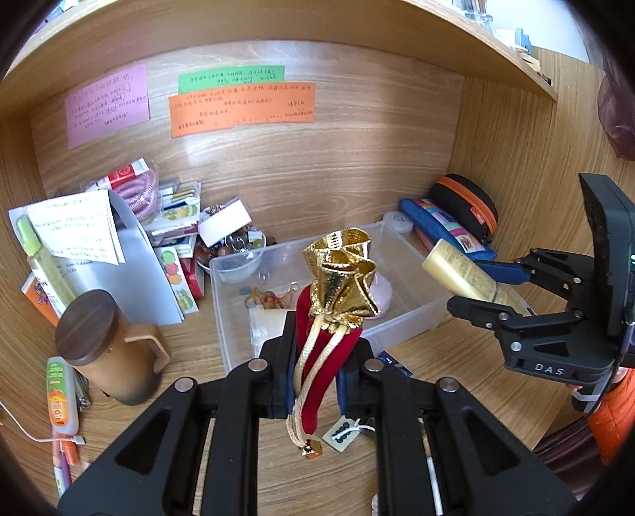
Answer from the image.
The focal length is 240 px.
- Which is nearer to the camera, would you say: the spot at column 393, row 359 or the spot at column 210, row 408?
= spot at column 210, row 408
- Which is nearer to the camera, would you say: the spot at column 195, row 370 or the spot at column 367, row 133?
= spot at column 195, row 370
- Which is nearer to the camera, would you say: the spot at column 335, row 354 or the spot at column 473, row 329?
= spot at column 335, row 354
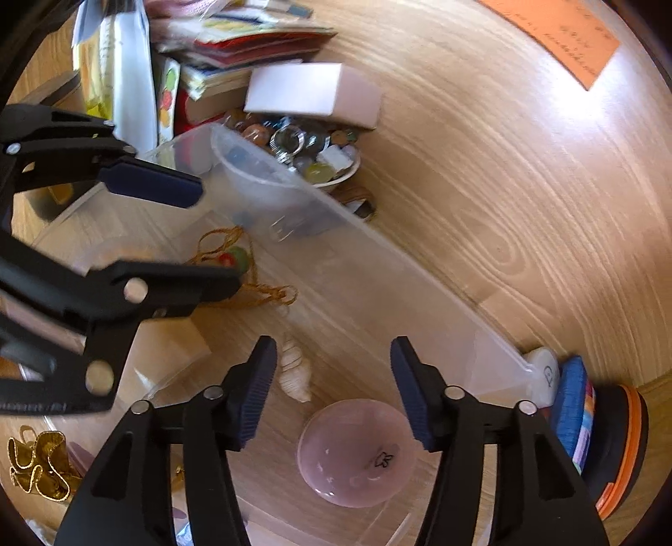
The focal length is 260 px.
- Which is nearer to the camera, would you say: the spot at column 328, row 106 or the spot at column 384, row 325?
= spot at column 328, row 106
- Which is nearer to the camera, would you say: the spot at column 324, row 354 or the spot at column 453, row 261?
= spot at column 324, row 354
